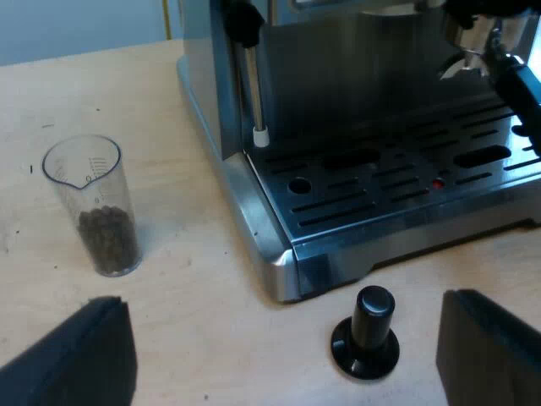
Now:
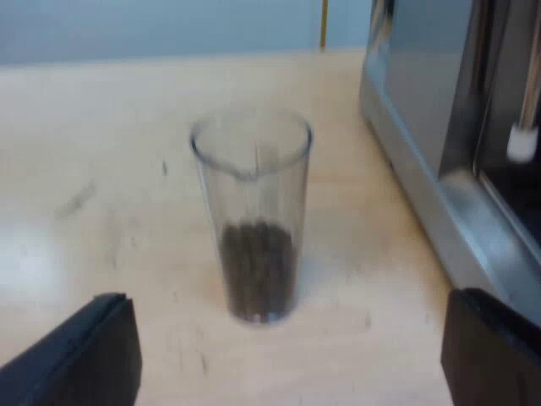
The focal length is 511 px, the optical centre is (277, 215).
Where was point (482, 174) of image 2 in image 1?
[248, 154]
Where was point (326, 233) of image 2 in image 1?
[161, 205]
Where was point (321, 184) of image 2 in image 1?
[156, 168]
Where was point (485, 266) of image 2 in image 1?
[246, 218]
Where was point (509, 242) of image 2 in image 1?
[260, 201]
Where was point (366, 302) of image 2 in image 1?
[188, 249]
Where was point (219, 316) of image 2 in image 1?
[88, 275]
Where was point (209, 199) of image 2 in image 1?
[63, 204]
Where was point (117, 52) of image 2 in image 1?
out of view
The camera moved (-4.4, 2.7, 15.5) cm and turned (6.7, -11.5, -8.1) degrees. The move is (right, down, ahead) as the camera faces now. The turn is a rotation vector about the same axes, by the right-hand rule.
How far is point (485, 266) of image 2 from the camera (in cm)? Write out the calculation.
In image 1: (246, 218)
Lens distortion: small
With the camera's turn undone = (246, 218) rotated by (-6.7, 11.5, 8.1) degrees = (345, 281)
Shift in x = 345 - 485 = -140 px
Pixels from centre = 345 - 277 = 68 px
Depth = (focal length * move right - pixels from centre * move ahead) / shift = (511 * (-4.4) - 68 * 15.5) / (-140) = (-2248.4 - 1054) / (-140) = -3302.4 / (-140) = 23.6 cm
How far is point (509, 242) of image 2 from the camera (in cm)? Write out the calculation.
In image 1: (260, 201)
Lens distortion: small
With the camera's turn undone = (260, 201) rotated by (-6.7, 11.5, 8.1) degrees = (361, 266)
Shift in x = 361 - 509 = -148 px
Pixels from centre = 361 - 277 = 84 px
Depth = (focal length * move right - pixels from centre * move ahead) / shift = (511 * (-4.4) - 84 * 15.5) / (-148) = (-2248.4 - 1302) / (-148) = -3550.4 / (-148) = 24.0 cm
